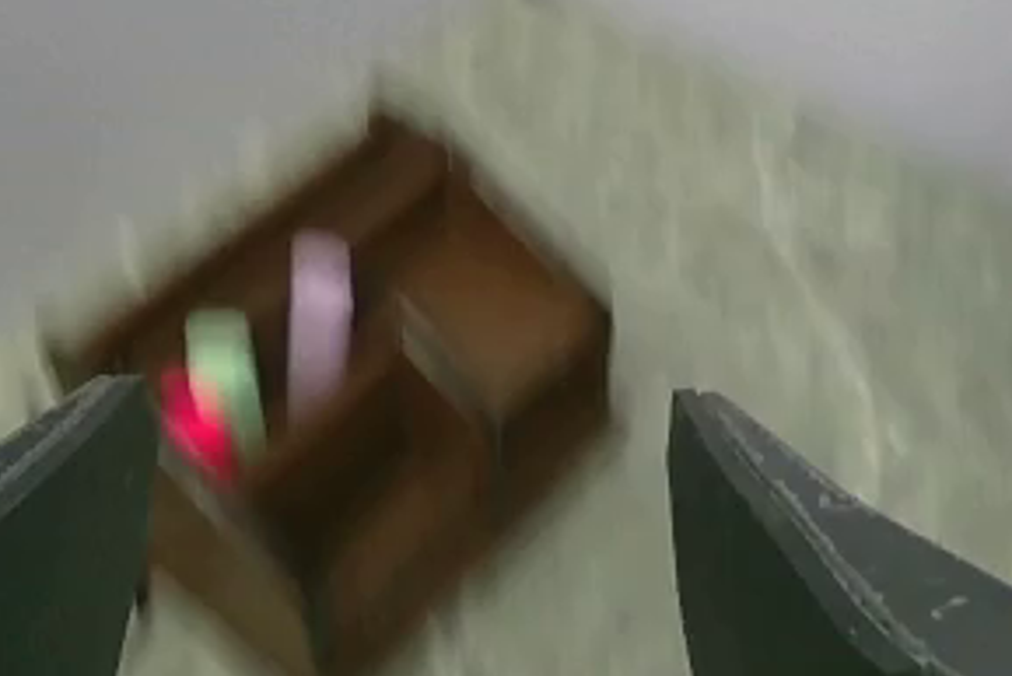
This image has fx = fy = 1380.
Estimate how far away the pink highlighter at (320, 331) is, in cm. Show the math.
Actual span ≈ 7.3 cm
Edges: (320, 232), (320, 401)
Span in the image = 401 - 232 = 169 px
Distance from the camera = focal length × actual span / span in the image = 1380 × 7.3 / 169 = 59.6 cm
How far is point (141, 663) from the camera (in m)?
0.57
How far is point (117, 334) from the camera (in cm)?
53.1
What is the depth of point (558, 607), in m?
0.58
